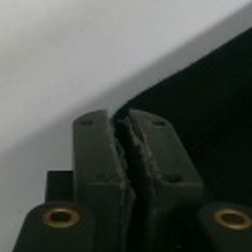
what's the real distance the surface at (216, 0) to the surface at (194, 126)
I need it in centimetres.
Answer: 7.3 cm
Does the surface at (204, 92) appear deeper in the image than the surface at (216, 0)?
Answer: no
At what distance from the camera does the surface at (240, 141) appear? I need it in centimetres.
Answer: 16.9 cm
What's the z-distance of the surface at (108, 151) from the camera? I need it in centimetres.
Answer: 9.2 cm
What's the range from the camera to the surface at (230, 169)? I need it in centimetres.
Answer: 16.4 cm
